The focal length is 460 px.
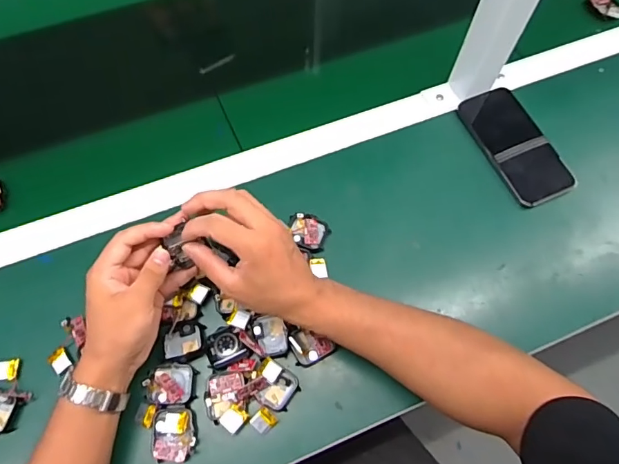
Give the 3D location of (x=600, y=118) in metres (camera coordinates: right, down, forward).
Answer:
(0.366, -0.143, 0.577)

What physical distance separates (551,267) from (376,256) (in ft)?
0.627

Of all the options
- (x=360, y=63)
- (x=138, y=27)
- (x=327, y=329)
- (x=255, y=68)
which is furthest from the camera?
(x=255, y=68)

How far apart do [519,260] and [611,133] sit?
0.214 meters

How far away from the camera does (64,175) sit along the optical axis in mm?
562

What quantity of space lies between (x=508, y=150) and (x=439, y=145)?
8.2cm

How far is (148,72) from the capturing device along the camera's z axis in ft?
3.887

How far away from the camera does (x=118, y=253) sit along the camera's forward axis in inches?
15.66

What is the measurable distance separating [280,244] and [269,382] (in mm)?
141

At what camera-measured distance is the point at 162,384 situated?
437 mm

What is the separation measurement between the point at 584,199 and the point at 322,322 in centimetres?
35.0

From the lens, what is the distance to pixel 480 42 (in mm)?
507

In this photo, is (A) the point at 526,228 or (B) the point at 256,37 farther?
(B) the point at 256,37

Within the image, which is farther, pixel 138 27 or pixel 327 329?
pixel 138 27

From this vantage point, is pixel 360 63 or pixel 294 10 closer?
pixel 360 63

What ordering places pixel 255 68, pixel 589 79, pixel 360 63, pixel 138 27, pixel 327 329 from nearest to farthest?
pixel 327 329
pixel 589 79
pixel 360 63
pixel 138 27
pixel 255 68

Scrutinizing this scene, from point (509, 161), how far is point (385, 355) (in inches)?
11.36

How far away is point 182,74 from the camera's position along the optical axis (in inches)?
47.05

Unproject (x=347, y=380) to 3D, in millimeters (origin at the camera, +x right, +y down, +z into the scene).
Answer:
(37, 145, 448)

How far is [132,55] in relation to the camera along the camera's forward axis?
1.152 metres

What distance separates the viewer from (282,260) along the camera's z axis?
0.395 meters

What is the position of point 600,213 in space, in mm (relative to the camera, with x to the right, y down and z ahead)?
(334, -21, 527)

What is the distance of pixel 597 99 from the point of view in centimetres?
59.1
